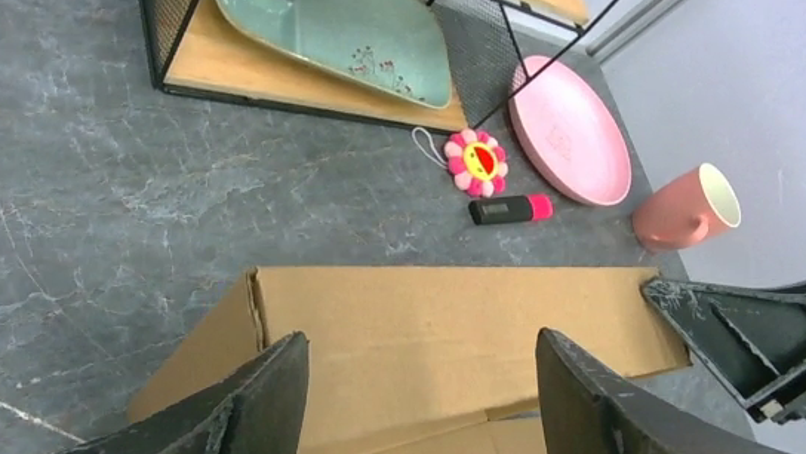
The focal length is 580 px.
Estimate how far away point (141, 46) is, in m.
0.40
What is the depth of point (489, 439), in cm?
45.1
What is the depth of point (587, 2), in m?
0.78
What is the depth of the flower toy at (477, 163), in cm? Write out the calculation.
True size ~ 6.7 cm
Opposite edges: (463, 131), (491, 195)
Size in the image = sqrt((491 - 463)**2 + (195 - 131)**2) = 70 px
Distance from the camera = focal length * true size / size in the image = 580 * 6.7 / 70 = 55.5 cm
